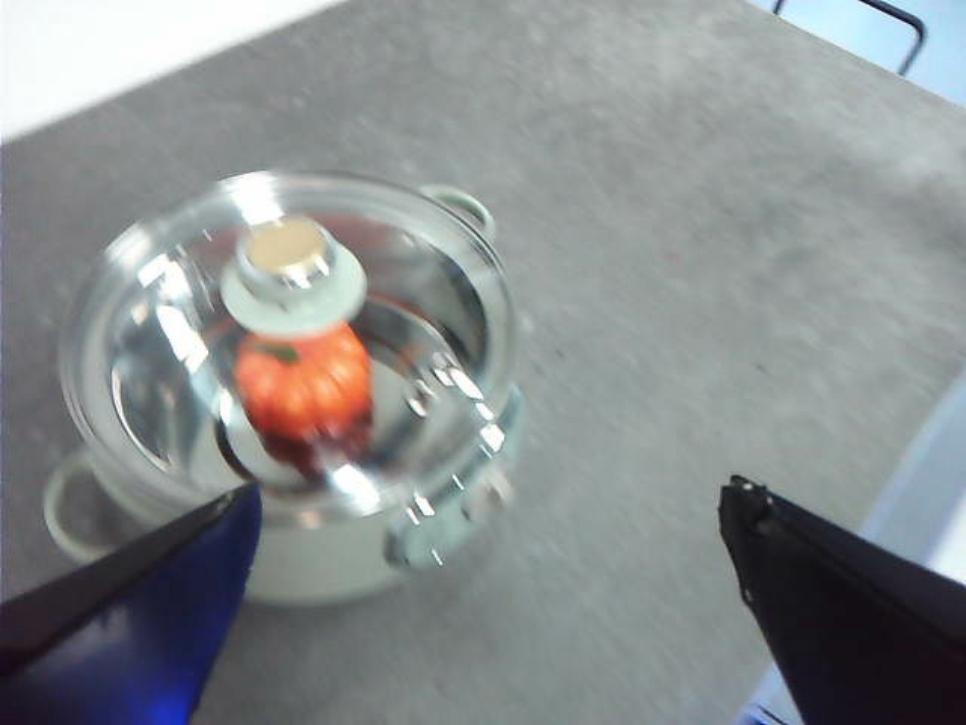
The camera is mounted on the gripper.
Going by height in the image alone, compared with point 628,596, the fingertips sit higher.
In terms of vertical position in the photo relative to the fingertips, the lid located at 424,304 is further up.
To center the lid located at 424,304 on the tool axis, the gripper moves 4.7 cm to the left and 5.5 cm down.
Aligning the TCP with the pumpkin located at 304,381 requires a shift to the left.
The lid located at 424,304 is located 34.7 cm from the end effector's fingertips.
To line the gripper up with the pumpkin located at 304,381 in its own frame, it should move 10.9 cm to the left and 7.6 cm down.
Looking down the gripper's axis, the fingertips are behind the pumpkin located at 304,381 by 25.1 cm.
